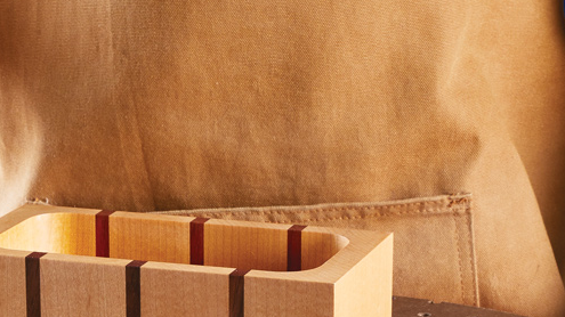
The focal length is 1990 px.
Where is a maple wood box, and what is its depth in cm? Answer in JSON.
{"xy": [168, 303], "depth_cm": 96.6}
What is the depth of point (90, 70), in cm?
130.5
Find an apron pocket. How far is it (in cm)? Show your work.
Position in the image: (412, 232)
Opposite edges: (183, 210), (473, 257)
Size in the image = sqrt((473 - 183)^2 + (257 - 210)^2) = 294 px
Actual size: about 19.4 cm
Distance = focal length * actual size / size in the image = 1990 * 19.4 / 294 = 131.3 cm
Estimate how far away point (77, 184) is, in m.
1.339
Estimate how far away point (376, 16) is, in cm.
126.2
